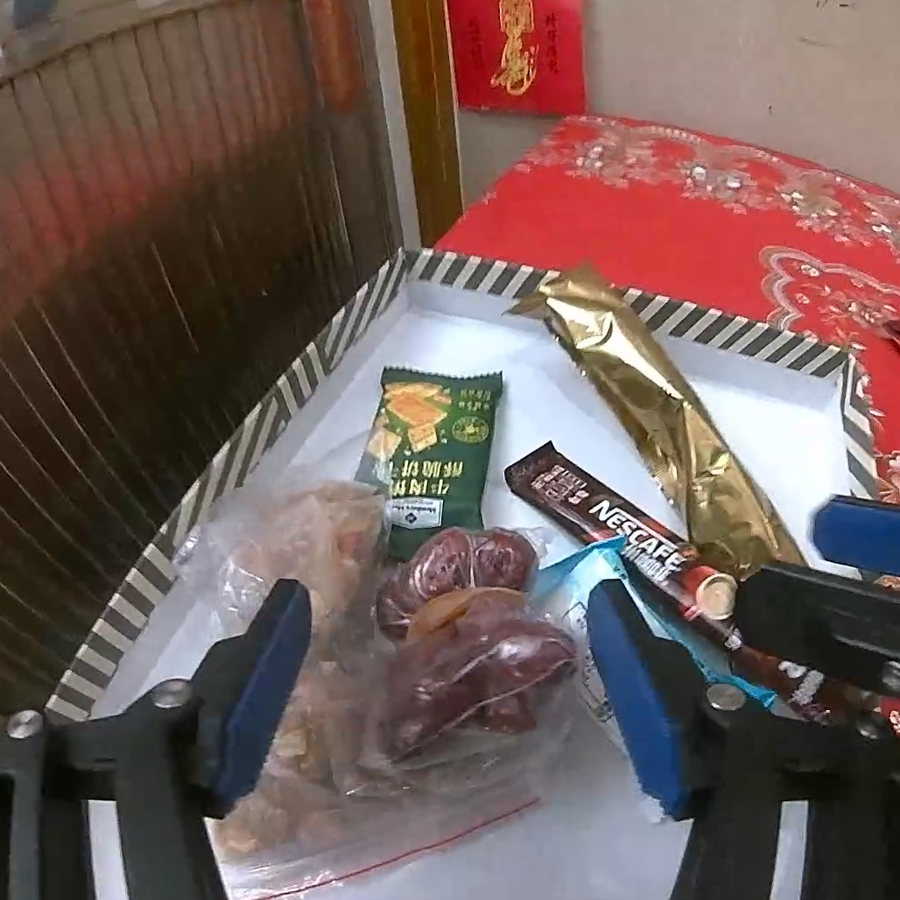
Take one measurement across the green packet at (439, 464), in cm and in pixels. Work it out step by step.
Actual size ≈ 4.7 cm
Edge pixels: (364, 453), (487, 472)
Size in the image = √((487 − 364)² + (472 − 453)²) = 124 px
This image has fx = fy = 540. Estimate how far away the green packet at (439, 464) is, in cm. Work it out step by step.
Depth = focal length × actual size / size in the image = 540 × 4.7 / 124 = 20.5 cm
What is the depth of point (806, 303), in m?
0.275
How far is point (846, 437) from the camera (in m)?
0.179
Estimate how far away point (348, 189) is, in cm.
56.1
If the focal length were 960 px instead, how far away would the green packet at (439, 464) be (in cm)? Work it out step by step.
Depth = focal length × actual size / size in the image = 960 × 4.7 / 124 = 36.4 cm
